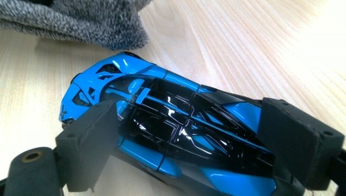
Distance of the spot at pixel column 121, row 44 from the lens (inches)? Format: JSON -> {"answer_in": 5}
What's the range from the camera to the toy car at column 163, row 122 (inches)? Format: JSON -> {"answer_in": 3}
Which of the spot at pixel column 216, row 144 and the spot at pixel column 306, row 129 is at the greater distance from the camera? Format: JSON -> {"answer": "spot at pixel column 216, row 144"}
